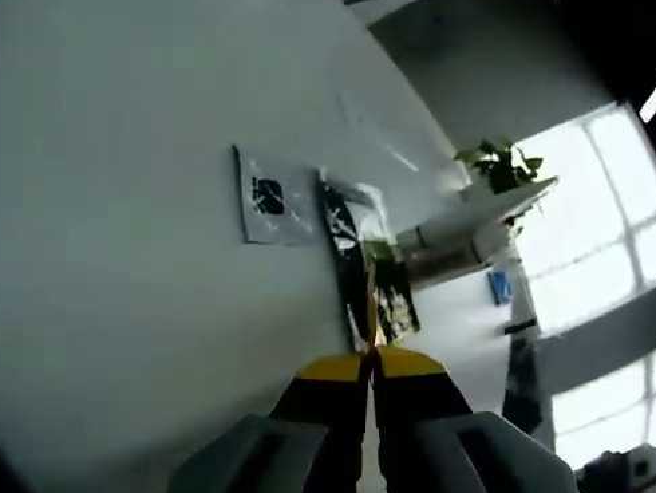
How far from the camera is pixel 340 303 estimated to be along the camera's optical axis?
0.196 meters

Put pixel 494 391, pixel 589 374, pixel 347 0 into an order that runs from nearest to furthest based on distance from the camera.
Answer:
pixel 494 391
pixel 347 0
pixel 589 374

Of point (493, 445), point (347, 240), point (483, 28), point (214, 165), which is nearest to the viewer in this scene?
point (493, 445)

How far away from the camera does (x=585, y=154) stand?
1.659 metres

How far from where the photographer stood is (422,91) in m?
2.466

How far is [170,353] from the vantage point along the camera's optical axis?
0.098 meters

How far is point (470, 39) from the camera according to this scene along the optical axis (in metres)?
2.097

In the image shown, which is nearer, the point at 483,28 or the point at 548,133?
the point at 548,133

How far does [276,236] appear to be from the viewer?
0.169 m

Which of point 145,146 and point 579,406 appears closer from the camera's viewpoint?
point 145,146

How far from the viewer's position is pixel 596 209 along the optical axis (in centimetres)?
163.3

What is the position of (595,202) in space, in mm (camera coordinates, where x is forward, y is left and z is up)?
(1638, -2308, 319)

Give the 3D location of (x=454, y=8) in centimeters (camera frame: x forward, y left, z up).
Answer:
(211.5, -132.3, 266.3)

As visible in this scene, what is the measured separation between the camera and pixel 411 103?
0.827m

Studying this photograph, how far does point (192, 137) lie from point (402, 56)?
323.2 cm

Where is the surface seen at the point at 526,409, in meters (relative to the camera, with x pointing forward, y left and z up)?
(1.278, -1.210, -1.111)

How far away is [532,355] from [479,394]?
7.413 ft

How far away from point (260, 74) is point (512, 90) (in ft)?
9.210

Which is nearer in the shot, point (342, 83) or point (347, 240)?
point (347, 240)

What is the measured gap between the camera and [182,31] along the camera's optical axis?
13.8 cm

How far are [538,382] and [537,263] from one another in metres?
1.172

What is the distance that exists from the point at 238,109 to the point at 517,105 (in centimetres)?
278.9

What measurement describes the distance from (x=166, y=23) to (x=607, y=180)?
9.679ft
